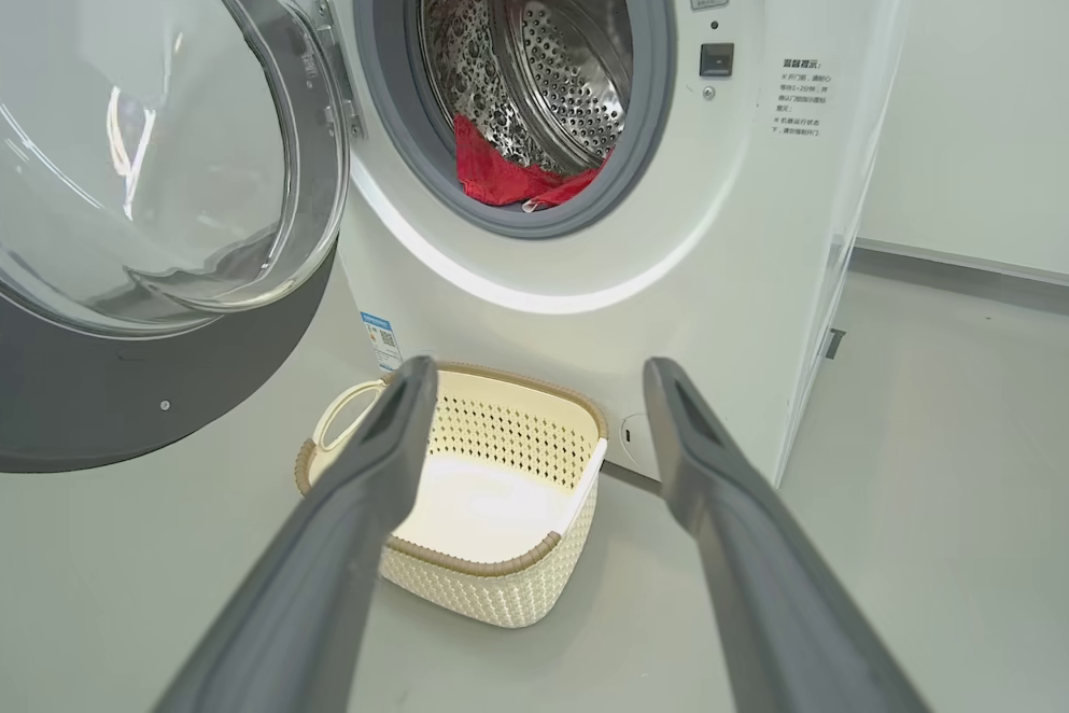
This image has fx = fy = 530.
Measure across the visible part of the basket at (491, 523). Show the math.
True size: about 25.2 cm
Edge pixels: (464, 614), (534, 380)
Size in pixels = sqrt((534 - 464)^2 + (614 - 380)^2) = 244 px
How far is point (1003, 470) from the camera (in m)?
0.610
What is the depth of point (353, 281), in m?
0.729
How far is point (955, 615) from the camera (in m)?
0.489
